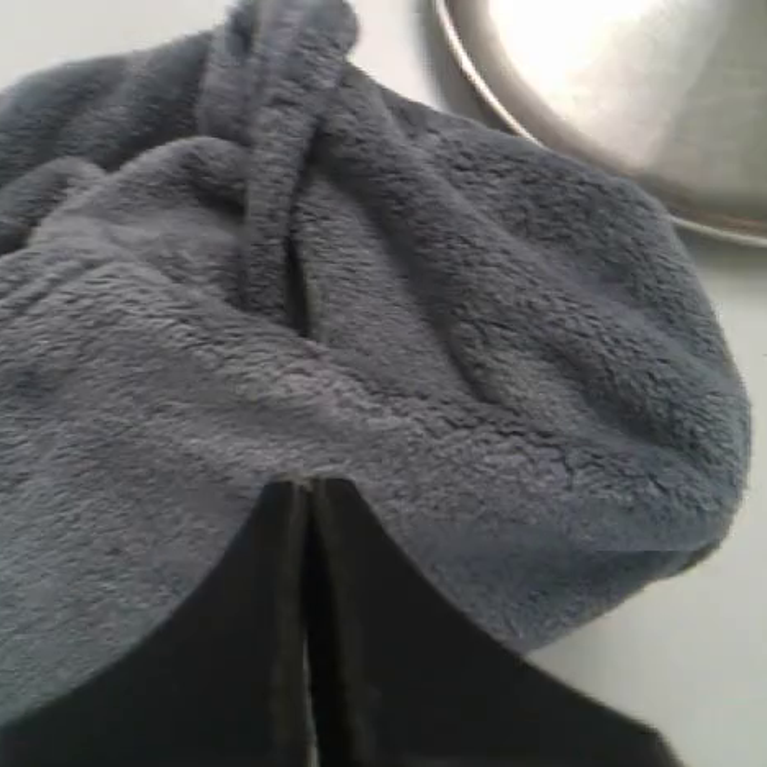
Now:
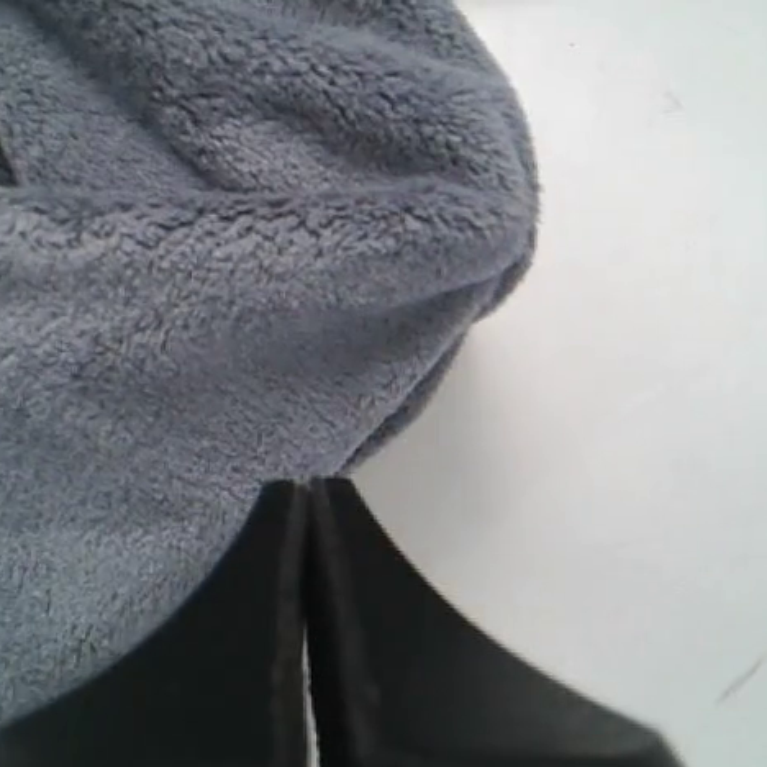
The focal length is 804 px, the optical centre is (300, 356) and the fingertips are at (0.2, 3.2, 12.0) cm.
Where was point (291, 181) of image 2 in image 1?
[547, 414]
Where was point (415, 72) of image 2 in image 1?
[681, 365]
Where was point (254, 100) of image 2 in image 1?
[539, 342]
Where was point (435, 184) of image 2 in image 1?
[674, 461]
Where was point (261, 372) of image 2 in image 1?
[473, 565]
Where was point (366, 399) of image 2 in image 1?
[551, 619]
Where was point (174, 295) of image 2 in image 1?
[438, 480]
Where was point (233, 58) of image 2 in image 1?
[536, 307]
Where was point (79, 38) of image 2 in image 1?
[410, 249]
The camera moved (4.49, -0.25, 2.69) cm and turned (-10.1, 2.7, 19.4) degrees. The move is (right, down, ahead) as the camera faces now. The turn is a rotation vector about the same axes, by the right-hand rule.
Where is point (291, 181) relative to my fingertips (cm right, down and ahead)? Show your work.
In image 1: (547, 414)
Lens distortion: small
Corrected for the turn = (547, 414) rotated by (10.1, -2.7, -19.4) degrees = (491, 196)
Shift in x = 491 − 291 = 200 px
Pixels from centre = 491 − 300 = 191 px
Depth = (focal length × move right − pixels from centre × move ahead) / shift = (804 × 4.49 − 191 × 2.69) / 200 = (3609.96 − 513.79) / 200 = 3096.17 / 200 = 15.5 cm
Right of the camera = (x − centre x) × depth / focal length = (291 − 300) × 15.5 / 804 = -0.2 cm
Down from the camera = (y − centre y) × depth / focal length = (181 − 356) × 15.5 / 804 = -3.4 cm
From the fingertips = (right, down, depth) − fingertips = (-0.2, -3.4, 15.5) − (0.2, 3.2, 12.0) = (-0.4, -6.6, 3.5) cm
Between the fingers? no
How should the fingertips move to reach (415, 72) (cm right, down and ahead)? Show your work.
In image 1: (681, 365)
Lens distortion: small
Corrected for the turn = (681, 365) rotated by (10.1, -2.7, -19.4) degrees = (603, 103)
Shift in x = 603 − 415 = 188 px
Pixels from centre = 603 − 300 = 303 px
Depth = (focal length × move right − pixels from centre × move ahead) / shift = (804 × 4.49 − 303 × 2.69) / 188 = (3609.96 − 815.07) / 188 = 2794.89 / 188 = 14.9 cm
Right of the camera = (x − centre x) × depth / focal length = (415 − 300) × 14.9 / 804 = 2.1 cm
Down from the camera = (y − centre y) × depth / focal length = (72 − 356) × 14.9 / 804 = -5.3 cm
From the fingertips = (right, down, depth) − fingertips = (2.1, -5.3, 14.9) − (0.2, 3.2, 12.0) = (1.9, -8.5, 2.9) cm
Between the fingers? no
